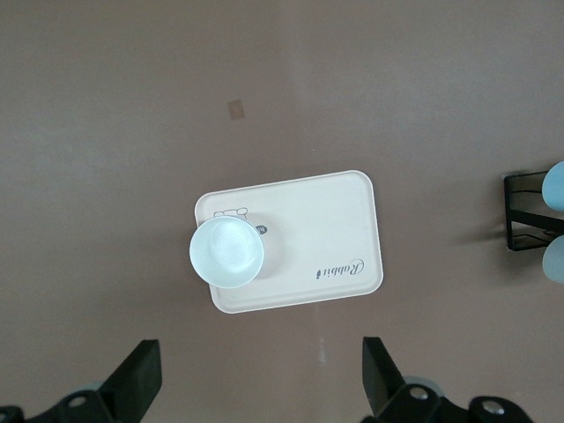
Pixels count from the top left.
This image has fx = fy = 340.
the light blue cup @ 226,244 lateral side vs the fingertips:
left
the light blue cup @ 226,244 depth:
58.5 cm
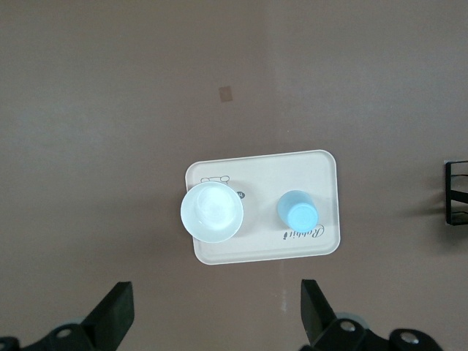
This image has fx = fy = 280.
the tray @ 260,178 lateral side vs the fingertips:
right
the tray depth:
58.5 cm
